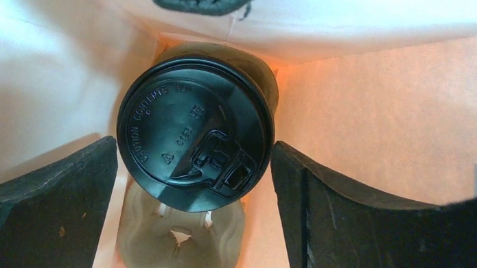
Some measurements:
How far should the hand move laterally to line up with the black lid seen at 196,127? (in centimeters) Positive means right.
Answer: +0.2
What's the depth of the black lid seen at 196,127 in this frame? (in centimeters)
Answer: 13.5
